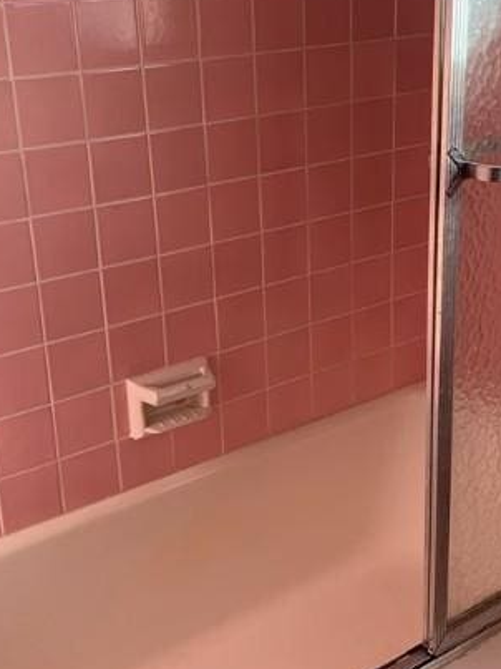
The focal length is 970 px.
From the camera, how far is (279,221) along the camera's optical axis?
1.89 metres

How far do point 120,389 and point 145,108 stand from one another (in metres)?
0.51

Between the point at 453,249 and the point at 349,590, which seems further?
the point at 349,590

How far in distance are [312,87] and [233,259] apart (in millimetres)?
366

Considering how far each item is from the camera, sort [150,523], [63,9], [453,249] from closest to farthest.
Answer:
[453,249]
[63,9]
[150,523]

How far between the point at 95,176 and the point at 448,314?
689mm

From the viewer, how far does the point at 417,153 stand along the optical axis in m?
2.04

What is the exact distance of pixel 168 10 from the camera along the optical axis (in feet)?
5.39

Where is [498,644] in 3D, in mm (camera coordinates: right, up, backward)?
(373, -465, -1460)

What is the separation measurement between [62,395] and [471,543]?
75 cm

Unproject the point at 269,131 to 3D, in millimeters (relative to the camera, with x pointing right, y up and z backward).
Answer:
(36, 384, -1824)

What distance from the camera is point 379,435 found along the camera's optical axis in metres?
2.15

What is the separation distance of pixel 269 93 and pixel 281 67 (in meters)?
0.05

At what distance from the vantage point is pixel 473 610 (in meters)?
1.49

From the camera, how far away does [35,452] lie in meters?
1.75

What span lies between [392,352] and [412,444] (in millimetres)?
211

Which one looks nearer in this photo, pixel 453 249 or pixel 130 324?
pixel 453 249

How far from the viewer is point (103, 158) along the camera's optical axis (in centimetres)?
166

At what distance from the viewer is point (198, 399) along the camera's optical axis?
1.89 m

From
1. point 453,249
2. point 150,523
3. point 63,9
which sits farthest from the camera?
point 150,523

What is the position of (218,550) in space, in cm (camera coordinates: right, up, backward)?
(-6, -44, -200)

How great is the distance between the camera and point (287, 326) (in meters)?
1.98

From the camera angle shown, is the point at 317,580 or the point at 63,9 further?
the point at 317,580
